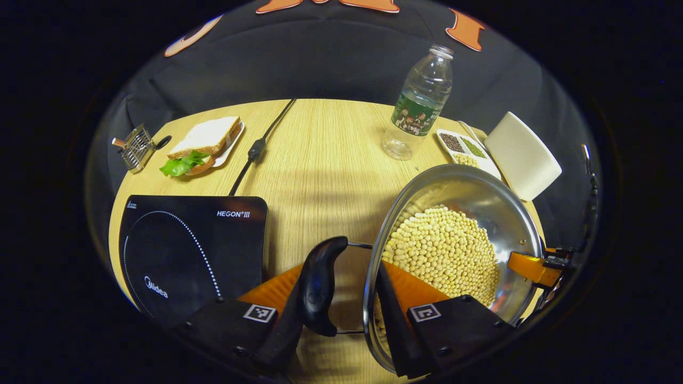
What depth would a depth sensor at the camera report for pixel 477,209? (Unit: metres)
roughly 0.174 meters
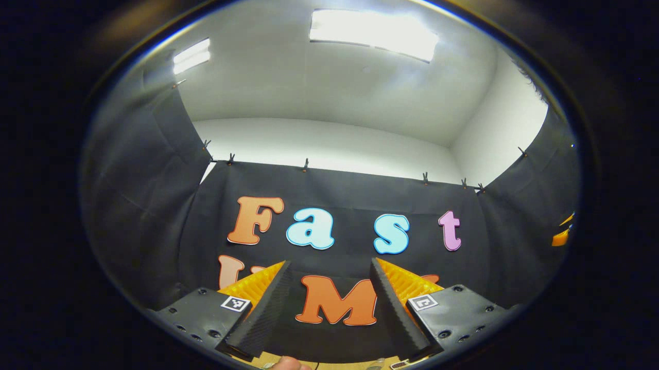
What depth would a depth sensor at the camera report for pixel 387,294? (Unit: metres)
roughly 0.075 meters
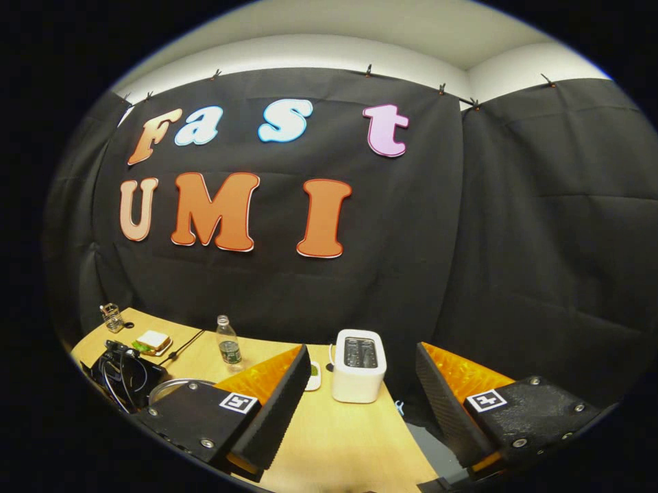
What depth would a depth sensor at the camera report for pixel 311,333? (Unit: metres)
roughly 0.818 meters
